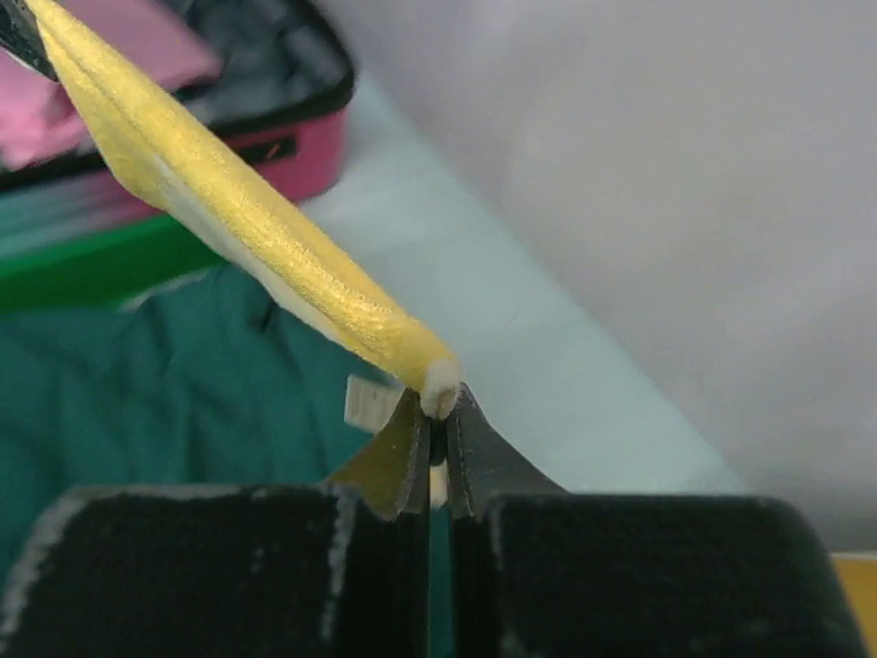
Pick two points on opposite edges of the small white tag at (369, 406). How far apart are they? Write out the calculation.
True size ≈ 2.7 cm
Opposite edges: (363, 429), (375, 384)
Apparent size = √((375 - 363)² + (429 - 384)²) = 47 px
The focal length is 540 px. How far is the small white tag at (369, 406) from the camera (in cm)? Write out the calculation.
Distance from the camera = focal length × true size / apparent size = 540 × 2.7 / 47 = 31.0 cm
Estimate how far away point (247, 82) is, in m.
0.517
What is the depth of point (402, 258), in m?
0.489
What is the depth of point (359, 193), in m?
0.522
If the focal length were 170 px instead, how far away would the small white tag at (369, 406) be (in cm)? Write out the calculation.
Distance from the camera = focal length × true size / apparent size = 170 × 2.7 / 47 = 9.8 cm
